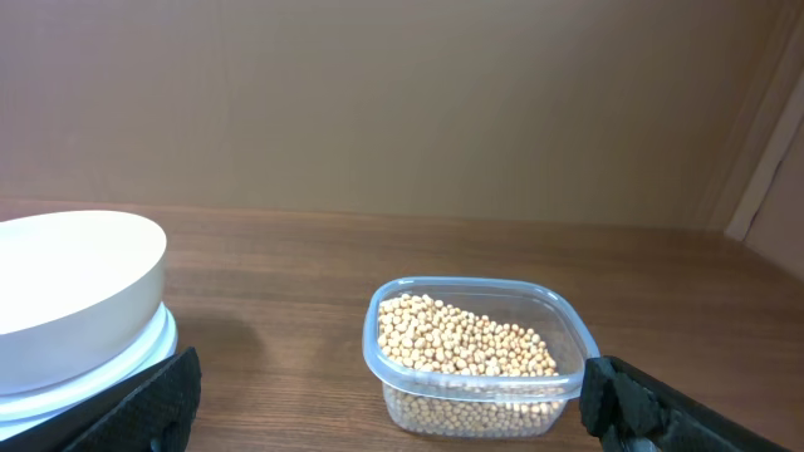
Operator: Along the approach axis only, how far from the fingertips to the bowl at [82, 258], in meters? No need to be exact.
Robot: 0.23 meters
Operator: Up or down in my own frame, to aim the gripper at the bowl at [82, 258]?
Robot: down
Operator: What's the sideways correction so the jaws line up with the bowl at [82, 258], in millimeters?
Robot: left: 276 millimeters
